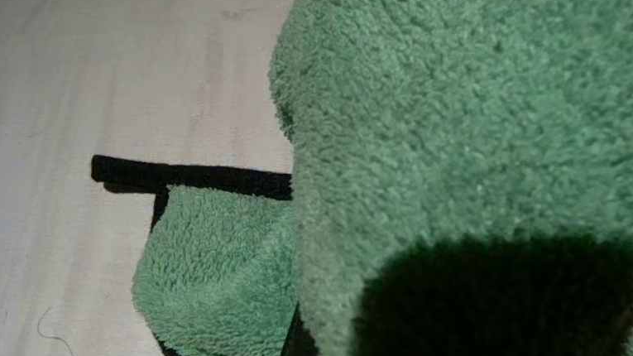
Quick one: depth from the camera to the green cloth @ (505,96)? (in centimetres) 7.2 centimetres
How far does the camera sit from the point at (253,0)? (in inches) 8.1 inches
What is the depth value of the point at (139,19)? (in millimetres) 217 millimetres
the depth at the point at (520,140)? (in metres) 0.071 metres
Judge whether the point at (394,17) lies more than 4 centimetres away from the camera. yes
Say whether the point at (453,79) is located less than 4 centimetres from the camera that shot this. no
